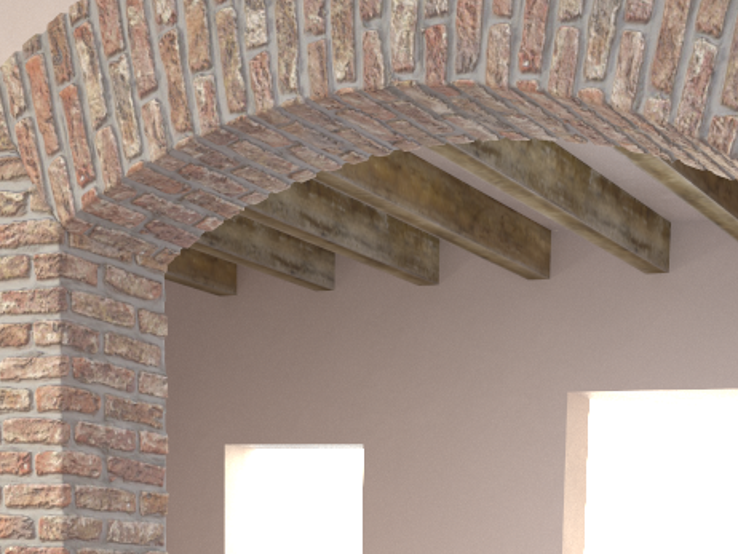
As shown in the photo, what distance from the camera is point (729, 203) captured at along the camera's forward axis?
5180 millimetres

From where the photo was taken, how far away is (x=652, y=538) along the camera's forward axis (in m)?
9.02

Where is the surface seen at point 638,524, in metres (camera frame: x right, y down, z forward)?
(1.65, 1.44, 9.09)

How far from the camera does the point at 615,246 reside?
5.78 meters

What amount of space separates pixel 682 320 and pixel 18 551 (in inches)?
125

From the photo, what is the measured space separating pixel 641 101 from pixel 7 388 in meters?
1.76

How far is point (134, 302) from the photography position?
4.11 m

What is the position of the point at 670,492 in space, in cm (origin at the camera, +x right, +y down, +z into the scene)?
(184, 123, 902)

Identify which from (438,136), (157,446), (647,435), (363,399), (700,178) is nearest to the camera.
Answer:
(438,136)

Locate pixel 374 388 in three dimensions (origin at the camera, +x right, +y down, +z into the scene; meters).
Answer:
(0.01, 0.48, 6.81)

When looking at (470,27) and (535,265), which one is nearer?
(470,27)

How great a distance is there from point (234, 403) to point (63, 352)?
3.37 meters

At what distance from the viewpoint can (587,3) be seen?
3.25 meters

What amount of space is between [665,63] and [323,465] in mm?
7519

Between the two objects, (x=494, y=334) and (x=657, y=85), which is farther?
(x=494, y=334)

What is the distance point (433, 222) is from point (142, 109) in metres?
1.98

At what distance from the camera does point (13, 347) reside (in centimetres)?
393

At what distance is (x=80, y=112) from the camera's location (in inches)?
154

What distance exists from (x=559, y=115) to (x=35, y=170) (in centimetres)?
133

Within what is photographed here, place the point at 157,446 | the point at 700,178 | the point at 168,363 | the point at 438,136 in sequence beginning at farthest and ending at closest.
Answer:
the point at 168,363 → the point at 700,178 → the point at 157,446 → the point at 438,136

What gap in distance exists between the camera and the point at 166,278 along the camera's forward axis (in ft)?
23.0

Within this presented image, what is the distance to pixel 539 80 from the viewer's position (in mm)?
3274

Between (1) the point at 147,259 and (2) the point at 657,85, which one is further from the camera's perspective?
(1) the point at 147,259
